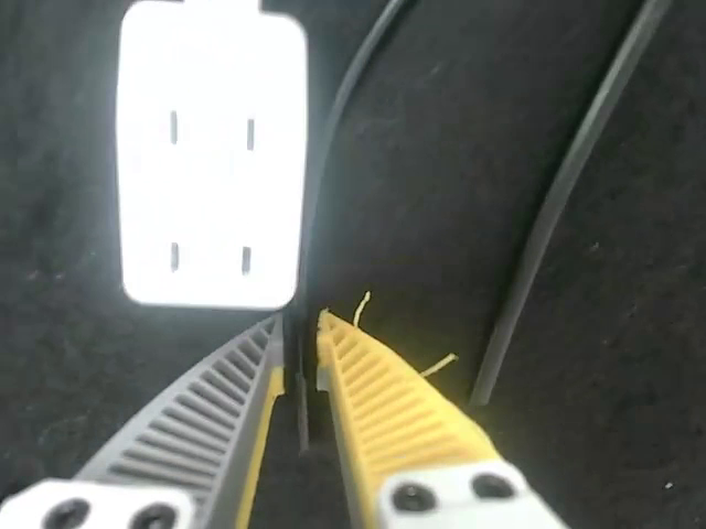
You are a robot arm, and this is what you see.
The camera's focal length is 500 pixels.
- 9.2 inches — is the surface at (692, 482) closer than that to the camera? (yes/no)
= yes
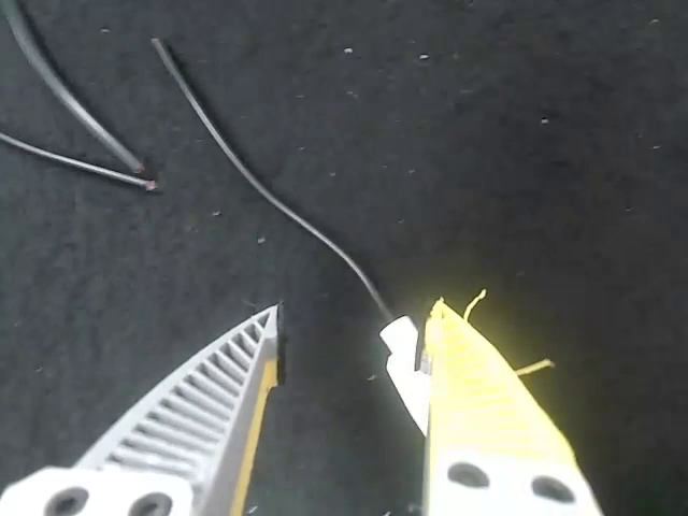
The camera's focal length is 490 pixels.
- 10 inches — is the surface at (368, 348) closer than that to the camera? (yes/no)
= yes
